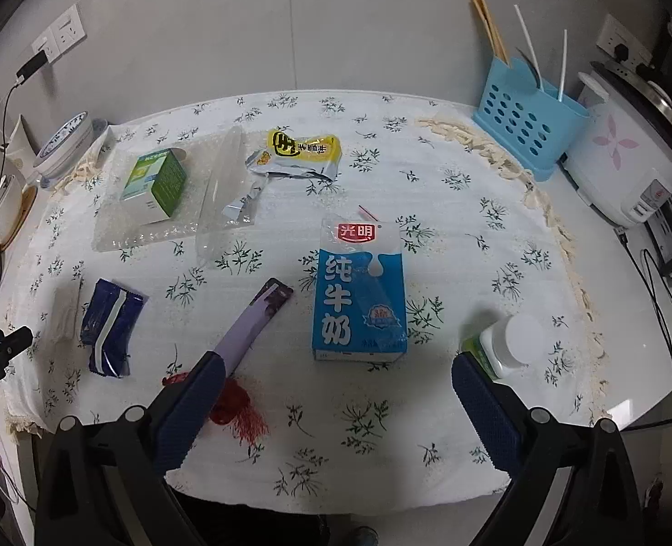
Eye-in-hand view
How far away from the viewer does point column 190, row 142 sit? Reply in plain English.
The camera depth at point column 190, row 142 is 342 millimeters.
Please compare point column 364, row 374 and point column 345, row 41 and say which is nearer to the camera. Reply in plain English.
Of the two, point column 364, row 374 and point column 345, row 41, the one nearest the camera is point column 364, row 374.
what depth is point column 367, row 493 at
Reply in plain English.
As far as I can tell, point column 367, row 493 is 165 millimeters from the camera.
